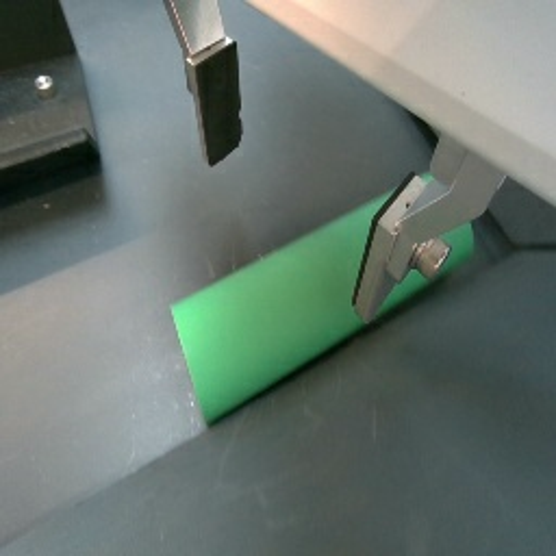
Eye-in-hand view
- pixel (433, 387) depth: 12.7 cm
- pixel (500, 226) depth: 19.7 cm
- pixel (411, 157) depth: 22.6 cm
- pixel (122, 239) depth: 18.8 cm
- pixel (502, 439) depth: 10.3 cm
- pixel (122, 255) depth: 18.5 cm
